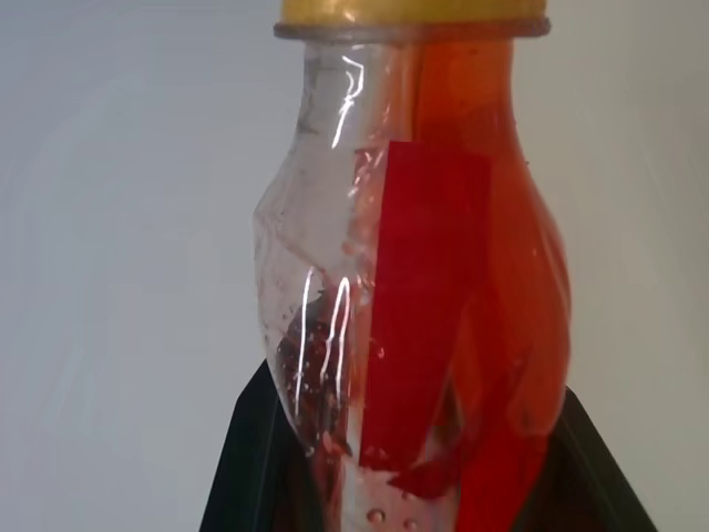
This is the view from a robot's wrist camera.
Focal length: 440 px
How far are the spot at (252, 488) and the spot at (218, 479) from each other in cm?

0.7 cm.

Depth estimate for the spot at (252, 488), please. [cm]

5.9 cm.

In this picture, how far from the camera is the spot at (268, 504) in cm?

6.0 cm.

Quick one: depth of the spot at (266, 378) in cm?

7.0 cm.

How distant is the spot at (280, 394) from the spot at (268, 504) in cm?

1.5 cm.

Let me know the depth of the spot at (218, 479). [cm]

6.3 cm.

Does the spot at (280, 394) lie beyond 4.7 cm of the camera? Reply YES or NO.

YES.

